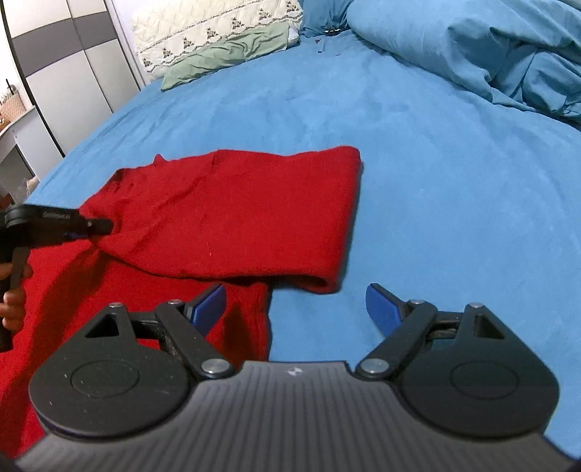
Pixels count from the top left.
the sweater near column 236, row 218 depth estimate (inches): 9.6
depth at the quilted cream pillow near column 203, row 33 (inches): 48.0
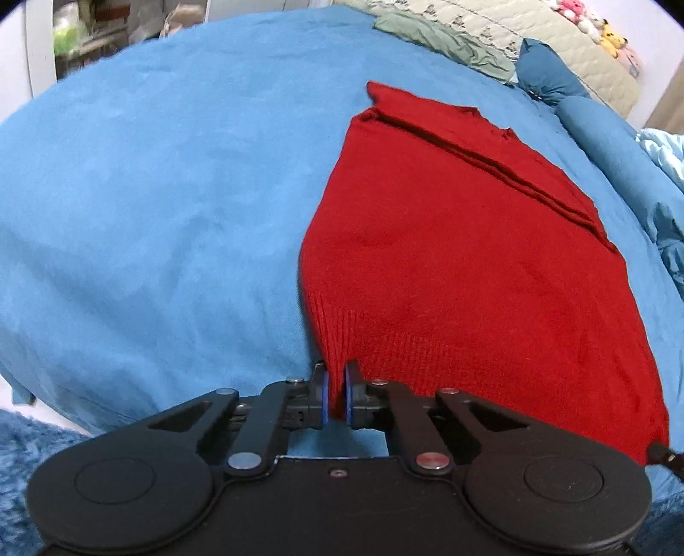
the green cloth near column 445, row 42 depth estimate (inches): 38.3
depth at the red knitted sweater near column 449, row 256 (inches): 8.8
